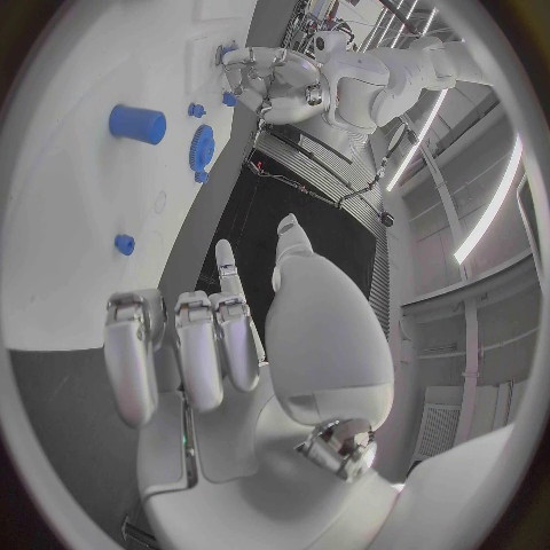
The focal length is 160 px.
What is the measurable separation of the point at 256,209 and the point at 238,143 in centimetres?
51.5

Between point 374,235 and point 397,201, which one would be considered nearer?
point 374,235

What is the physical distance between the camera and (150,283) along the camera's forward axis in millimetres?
184

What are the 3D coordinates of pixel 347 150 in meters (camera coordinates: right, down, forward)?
(0.365, -0.472, 0.582)

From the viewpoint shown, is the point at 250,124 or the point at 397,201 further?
the point at 397,201

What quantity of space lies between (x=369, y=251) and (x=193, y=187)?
57.47 inches

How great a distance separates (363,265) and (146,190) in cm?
145.3

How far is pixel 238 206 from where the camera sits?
0.915 metres

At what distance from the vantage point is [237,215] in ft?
2.987

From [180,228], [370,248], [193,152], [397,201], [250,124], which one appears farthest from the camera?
[397,201]

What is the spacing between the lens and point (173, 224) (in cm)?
20.8

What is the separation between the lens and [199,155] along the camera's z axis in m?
0.186

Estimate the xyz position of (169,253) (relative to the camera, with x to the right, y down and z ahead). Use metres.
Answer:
(-0.166, -0.029, 0.221)

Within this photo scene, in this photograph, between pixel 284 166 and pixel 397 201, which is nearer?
pixel 284 166

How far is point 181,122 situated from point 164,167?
1.89 inches

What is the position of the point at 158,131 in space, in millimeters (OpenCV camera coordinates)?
(-60, -62, 56)

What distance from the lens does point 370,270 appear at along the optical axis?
1.247 metres

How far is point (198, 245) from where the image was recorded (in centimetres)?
40.5

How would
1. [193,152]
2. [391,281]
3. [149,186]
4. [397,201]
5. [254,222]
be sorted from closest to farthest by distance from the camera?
[149,186] → [193,152] → [254,222] → [391,281] → [397,201]

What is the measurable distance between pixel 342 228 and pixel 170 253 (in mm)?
1217

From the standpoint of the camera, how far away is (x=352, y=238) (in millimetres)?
1177

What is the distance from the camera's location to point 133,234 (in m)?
0.120

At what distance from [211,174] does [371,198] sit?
2.259 meters
